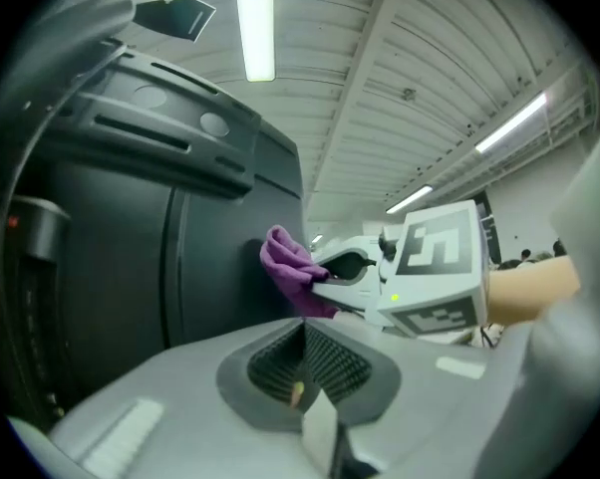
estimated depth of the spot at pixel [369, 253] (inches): 6.3
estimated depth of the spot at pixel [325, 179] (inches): 103.8
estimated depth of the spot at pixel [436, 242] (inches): 3.0
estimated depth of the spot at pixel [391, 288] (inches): 3.4
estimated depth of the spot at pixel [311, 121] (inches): 58.7
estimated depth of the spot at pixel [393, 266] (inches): 3.8
